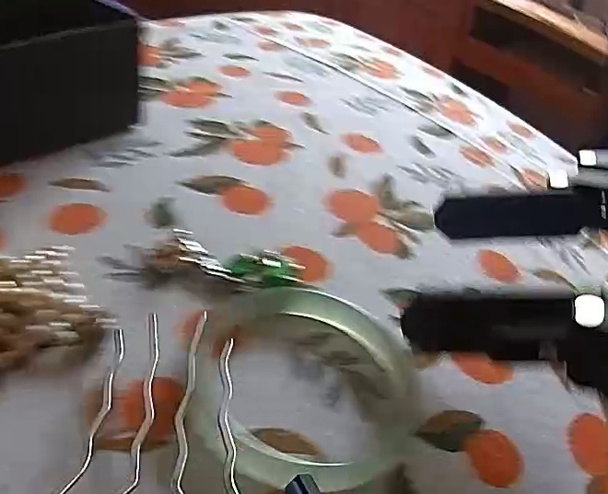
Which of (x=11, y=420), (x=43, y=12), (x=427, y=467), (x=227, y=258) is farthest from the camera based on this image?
(x=43, y=12)

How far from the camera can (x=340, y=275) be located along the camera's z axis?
0.212 meters

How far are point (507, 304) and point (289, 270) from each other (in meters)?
0.091

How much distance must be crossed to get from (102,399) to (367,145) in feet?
0.672

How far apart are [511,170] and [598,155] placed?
12.7 cm

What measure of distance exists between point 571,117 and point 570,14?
1.382 feet

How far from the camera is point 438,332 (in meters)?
0.138

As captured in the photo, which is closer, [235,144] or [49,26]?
[235,144]

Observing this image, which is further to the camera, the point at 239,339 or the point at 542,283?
the point at 542,283

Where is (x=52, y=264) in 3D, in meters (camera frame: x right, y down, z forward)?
(-0.084, 0.005, 0.177)

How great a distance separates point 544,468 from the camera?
16.4 cm

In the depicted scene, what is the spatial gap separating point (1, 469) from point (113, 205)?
0.397ft

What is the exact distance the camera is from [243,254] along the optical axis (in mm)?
209

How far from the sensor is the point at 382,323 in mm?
197

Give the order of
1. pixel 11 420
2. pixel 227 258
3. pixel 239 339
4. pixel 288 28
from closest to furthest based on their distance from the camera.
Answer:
pixel 11 420
pixel 239 339
pixel 227 258
pixel 288 28

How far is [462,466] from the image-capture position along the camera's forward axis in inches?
6.19

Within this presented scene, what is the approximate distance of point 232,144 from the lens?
0.274 metres

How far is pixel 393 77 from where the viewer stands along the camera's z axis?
404mm

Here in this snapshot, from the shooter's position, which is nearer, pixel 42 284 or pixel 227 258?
pixel 42 284

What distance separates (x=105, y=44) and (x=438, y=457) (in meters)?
0.208

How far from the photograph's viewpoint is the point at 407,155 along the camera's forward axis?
0.997 ft

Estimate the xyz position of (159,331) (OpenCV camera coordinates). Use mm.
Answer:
(-45, 26, 171)

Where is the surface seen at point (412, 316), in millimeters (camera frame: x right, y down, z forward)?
(28, 17, 142)
